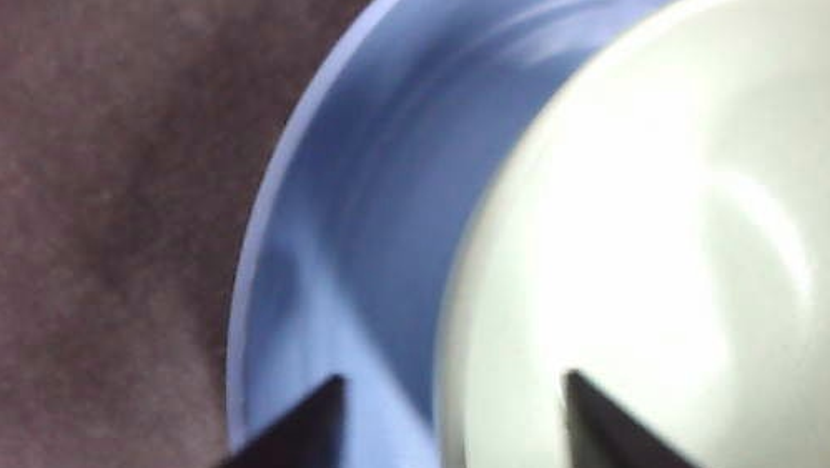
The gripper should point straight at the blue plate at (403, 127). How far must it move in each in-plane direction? Left 12 millimetres, up 33 millimetres.
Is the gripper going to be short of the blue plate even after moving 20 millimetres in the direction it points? Yes.
